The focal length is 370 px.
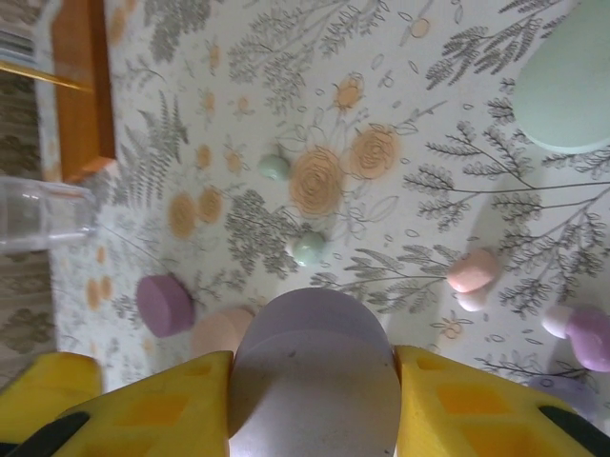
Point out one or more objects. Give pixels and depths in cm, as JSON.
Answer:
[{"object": "earbuds", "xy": [474, 269], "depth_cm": 15.6}, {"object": "lilac case", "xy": [310, 333], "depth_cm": 7.6}]

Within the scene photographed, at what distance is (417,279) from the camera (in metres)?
0.186

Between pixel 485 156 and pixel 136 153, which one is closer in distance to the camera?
pixel 485 156

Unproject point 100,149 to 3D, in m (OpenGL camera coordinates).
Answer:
(-0.218, 0.082, -0.388)

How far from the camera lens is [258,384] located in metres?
0.078

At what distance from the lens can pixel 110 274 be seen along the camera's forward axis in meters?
0.415

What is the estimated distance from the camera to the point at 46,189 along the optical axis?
15.70 inches

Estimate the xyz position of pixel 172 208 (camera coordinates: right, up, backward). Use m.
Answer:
(-0.120, 0.018, -0.330)

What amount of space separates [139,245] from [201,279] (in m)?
0.107

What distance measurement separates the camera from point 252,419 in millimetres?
79

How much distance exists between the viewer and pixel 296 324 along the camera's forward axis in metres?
0.079

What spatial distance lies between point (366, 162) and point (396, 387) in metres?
0.144

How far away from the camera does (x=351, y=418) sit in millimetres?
78

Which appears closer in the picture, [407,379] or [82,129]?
[407,379]

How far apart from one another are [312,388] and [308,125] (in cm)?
18.0

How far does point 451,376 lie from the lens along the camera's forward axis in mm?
74

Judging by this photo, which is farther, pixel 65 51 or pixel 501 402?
pixel 65 51

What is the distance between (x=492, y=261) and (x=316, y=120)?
127 mm
